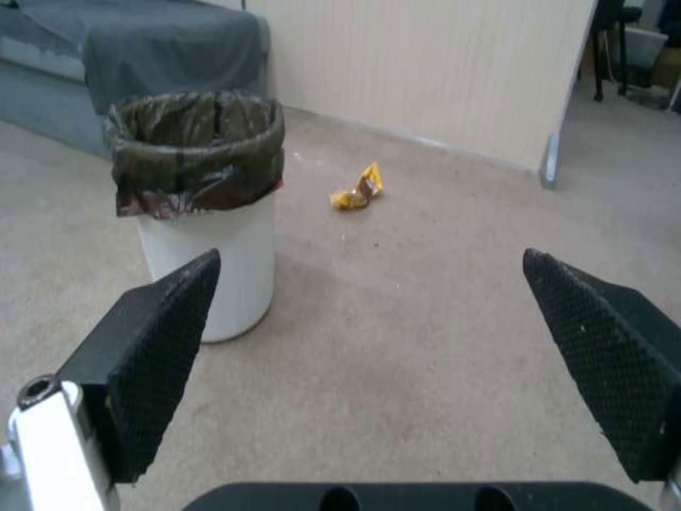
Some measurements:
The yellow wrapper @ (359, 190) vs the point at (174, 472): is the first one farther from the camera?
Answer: yep
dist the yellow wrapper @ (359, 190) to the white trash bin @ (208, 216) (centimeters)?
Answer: 60.8cm
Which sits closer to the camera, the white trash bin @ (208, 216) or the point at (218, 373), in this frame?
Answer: the white trash bin @ (208, 216)
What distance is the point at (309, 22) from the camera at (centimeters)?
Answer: 146.2cm
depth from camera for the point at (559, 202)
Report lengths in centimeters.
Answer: 107.2cm
